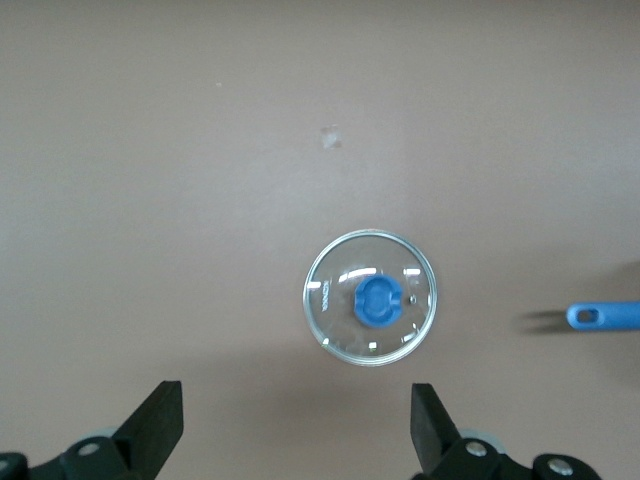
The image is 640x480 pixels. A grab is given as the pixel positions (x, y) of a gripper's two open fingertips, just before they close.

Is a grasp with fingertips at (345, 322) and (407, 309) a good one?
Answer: Yes

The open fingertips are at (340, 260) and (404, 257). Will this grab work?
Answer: No

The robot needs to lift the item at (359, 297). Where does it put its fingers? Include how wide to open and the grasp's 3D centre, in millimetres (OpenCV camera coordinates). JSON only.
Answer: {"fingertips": [[357, 326], [390, 269]], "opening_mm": 83, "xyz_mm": [64, 67, 486]}

